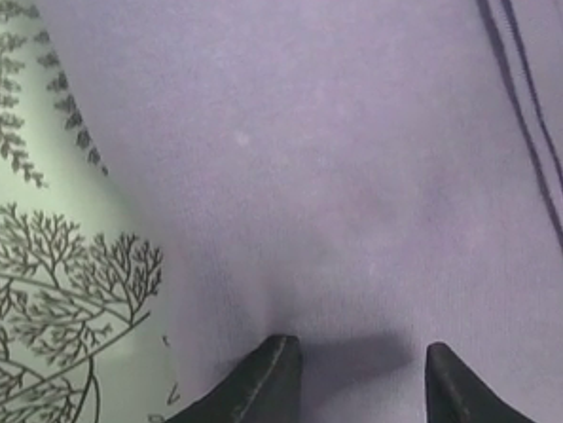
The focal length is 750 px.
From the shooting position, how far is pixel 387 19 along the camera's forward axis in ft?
0.49

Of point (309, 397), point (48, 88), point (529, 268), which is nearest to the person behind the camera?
point (48, 88)

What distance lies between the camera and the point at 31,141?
0.437 ft

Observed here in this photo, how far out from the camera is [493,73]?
0.16 m

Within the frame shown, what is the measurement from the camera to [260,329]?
14.4 cm

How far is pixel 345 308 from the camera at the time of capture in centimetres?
15.4

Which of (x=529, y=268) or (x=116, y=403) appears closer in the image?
(x=116, y=403)

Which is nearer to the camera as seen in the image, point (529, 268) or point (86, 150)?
point (86, 150)

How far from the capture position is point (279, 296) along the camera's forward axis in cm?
14.6

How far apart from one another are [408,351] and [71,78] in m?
0.09

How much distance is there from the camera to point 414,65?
0.15m

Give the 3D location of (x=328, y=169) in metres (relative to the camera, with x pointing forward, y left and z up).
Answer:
(0.149, -0.010, 0.008)

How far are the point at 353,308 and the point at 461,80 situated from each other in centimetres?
5.4

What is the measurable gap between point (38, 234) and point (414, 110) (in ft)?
0.25

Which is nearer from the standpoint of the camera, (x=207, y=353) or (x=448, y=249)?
(x=207, y=353)

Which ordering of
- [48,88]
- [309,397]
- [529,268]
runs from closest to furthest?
[48,88], [309,397], [529,268]

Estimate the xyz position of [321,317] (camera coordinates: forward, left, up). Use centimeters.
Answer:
(15.2, -0.8, -2.2)

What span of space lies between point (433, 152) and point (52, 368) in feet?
0.29

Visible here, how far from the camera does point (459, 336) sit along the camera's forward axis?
0.17 meters

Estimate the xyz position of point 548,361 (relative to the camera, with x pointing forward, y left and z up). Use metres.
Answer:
(0.182, -0.068, -0.038)

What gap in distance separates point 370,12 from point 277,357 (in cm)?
7.0

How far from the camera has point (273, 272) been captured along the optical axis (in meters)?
0.14

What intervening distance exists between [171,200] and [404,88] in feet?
0.18
